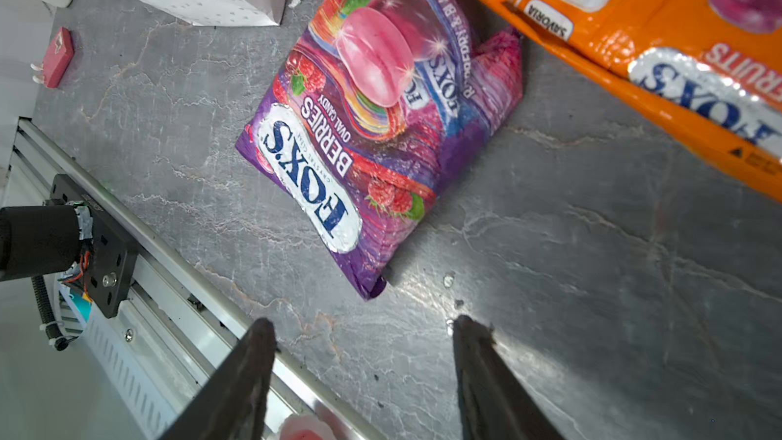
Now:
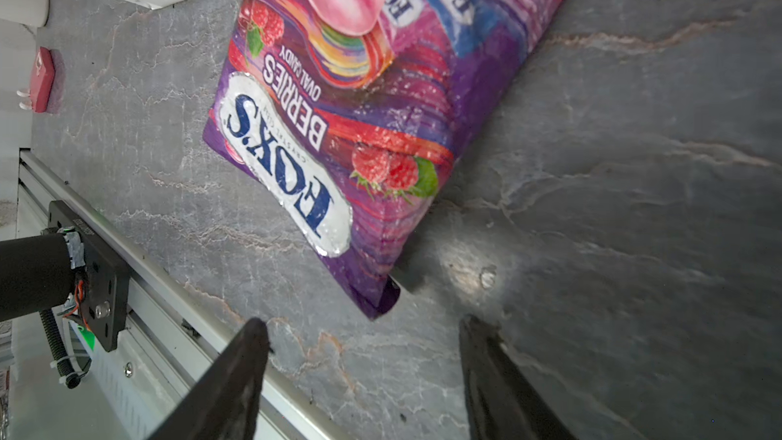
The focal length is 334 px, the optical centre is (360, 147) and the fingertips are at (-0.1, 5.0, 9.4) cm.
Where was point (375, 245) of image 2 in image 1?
[376, 247]
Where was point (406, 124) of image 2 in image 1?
[408, 171]
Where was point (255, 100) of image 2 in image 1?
[291, 127]
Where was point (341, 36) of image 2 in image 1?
[370, 103]
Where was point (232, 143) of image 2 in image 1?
[266, 156]
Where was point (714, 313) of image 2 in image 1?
[579, 312]
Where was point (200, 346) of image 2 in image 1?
[204, 318]
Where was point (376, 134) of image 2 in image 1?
[387, 174]
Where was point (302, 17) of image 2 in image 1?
[341, 80]
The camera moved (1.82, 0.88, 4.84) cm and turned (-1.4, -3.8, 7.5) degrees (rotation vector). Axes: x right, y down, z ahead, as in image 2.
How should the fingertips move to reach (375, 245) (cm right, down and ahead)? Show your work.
Match in image 1: (376, 247)
Lens distortion: small
With the camera's turn undone = (376, 247) rotated by (1.4, 3.8, -7.5) degrees = (410, 234)
Shift in x = 410 − 375 = 35 px
Pixels from centre = 410 − 360 = 50 px
Depth = (focal length × move right − pixels from centre × move ahead) ÷ shift = (334 × 1.82 − 50 × 4.84) ÷ 35 = (607.88 − 242) ÷ 35 = 365.88 ÷ 35 = 10.5 cm
Right of the camera ≈ 0.5 cm
Down from the camera ≈ 2.9 cm
From the fingertips = (right, down, depth) − fingertips = (0.5, 2.9, 10.5) − (-0.1, 5.0, 9.4) = (0.6, -2.1, 1.1) cm
Between the fingers? no
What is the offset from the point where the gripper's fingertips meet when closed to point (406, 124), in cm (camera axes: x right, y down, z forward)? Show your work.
Match in image 1: (408, 171)
Lens distortion: small, but non-square pixels can throw off triangulation
Estimated depth ≈ 9.4 cm
Right of the camera = (x − centre x) × depth ÷ focal length = (406 − 360) × 9.4 ÷ 334 = 1.3 cm
Down from the camera = (y − centre y) × depth ÷ focal length = (124 − 147) × 9.4 ÷ 334 = -0.6 cm
From the fingertips = (right, down, depth) − fingertips = (1.3, -0.6, 9.4) − (-0.1, 5.0, 9.4) = (1.4, -5.6, 0.0) cm
Between the fingers? no
